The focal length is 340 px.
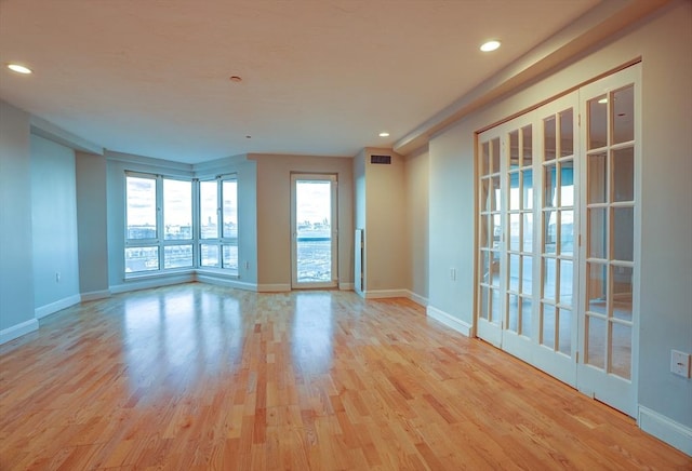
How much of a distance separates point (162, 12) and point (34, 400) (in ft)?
9.03

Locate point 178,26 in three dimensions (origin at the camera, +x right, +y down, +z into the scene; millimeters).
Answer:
(-1106, -1385, 2240)

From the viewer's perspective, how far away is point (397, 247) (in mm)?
5945

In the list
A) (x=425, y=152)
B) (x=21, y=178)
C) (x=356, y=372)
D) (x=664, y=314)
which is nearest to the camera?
(x=664, y=314)

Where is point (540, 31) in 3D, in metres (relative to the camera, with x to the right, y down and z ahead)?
(1.32, -1.39, 2.30)

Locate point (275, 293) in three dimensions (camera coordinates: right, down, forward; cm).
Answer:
(-131, 107, 628)

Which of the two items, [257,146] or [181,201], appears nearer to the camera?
[257,146]

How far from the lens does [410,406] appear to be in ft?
7.38

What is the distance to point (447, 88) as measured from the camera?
10.7ft

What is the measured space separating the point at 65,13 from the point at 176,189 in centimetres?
554

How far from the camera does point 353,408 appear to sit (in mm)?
2229

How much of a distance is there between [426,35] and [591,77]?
115 centimetres

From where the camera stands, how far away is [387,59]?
2703 millimetres

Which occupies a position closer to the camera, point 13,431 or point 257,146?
point 13,431

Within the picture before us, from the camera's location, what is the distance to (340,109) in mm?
3871

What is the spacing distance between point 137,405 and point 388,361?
194cm

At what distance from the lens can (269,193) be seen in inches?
251

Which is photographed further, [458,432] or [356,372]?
[356,372]

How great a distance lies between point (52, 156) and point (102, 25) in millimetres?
3784

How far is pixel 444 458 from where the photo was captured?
1750 mm

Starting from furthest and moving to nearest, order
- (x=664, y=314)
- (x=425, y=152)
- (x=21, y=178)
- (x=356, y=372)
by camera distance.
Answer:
(x=425, y=152)
(x=21, y=178)
(x=356, y=372)
(x=664, y=314)

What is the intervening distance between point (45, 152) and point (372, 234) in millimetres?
4931

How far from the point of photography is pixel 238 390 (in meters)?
2.49
